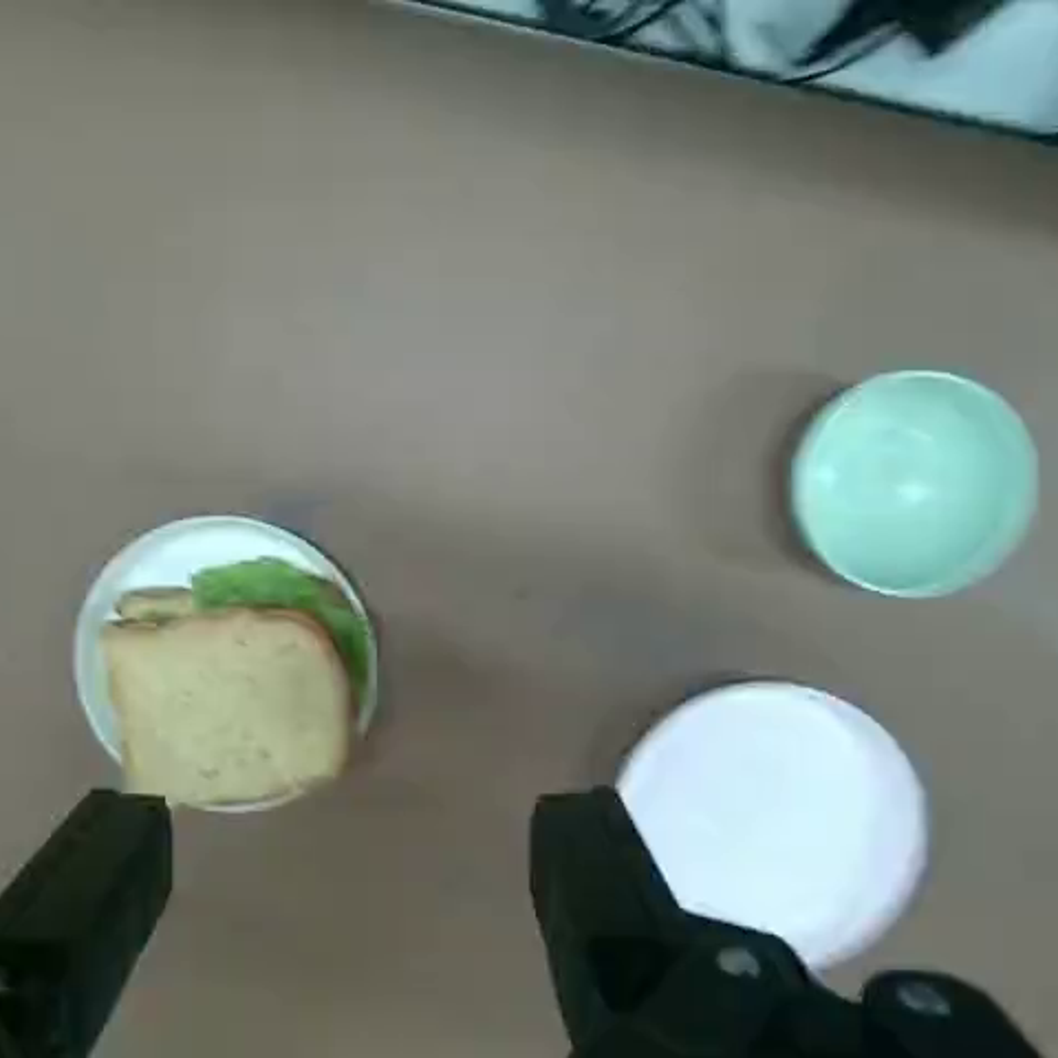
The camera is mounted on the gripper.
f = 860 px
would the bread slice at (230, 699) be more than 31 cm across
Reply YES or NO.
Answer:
NO.
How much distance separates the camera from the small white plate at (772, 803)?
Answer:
Approximately 51.9 cm.
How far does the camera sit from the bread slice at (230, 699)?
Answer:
Approximately 48.1 cm.
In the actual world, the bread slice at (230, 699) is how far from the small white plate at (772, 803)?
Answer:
Approximately 33.3 cm.
